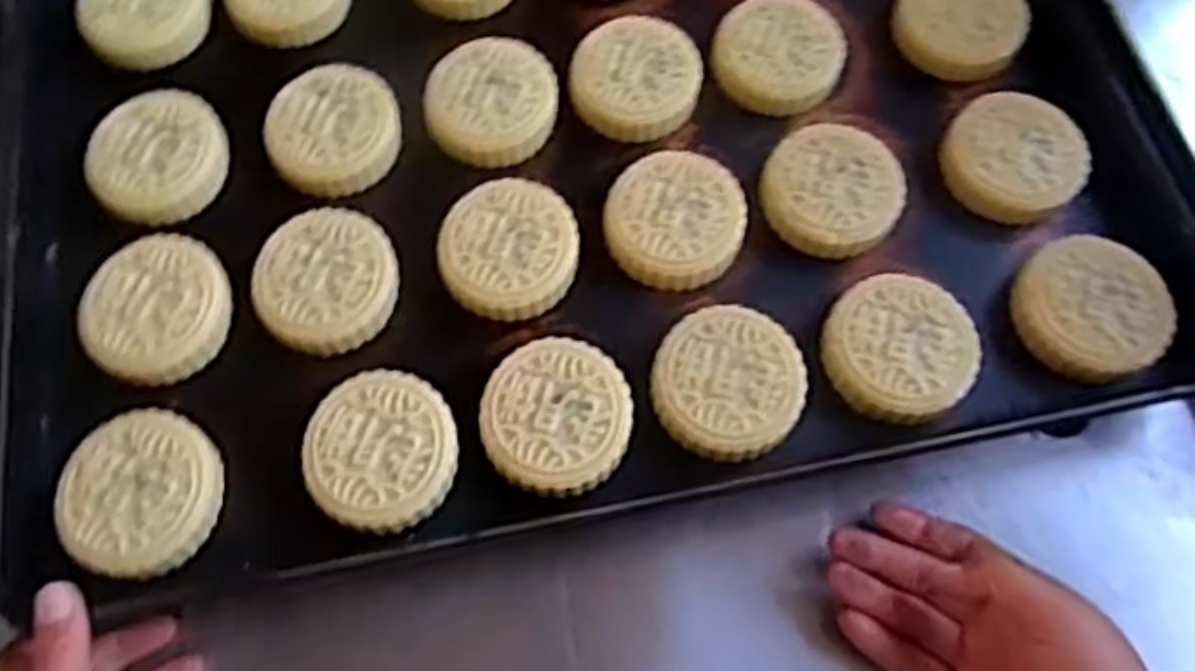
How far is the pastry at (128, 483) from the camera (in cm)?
48.8
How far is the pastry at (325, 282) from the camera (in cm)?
53.9
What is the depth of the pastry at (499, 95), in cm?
58.7
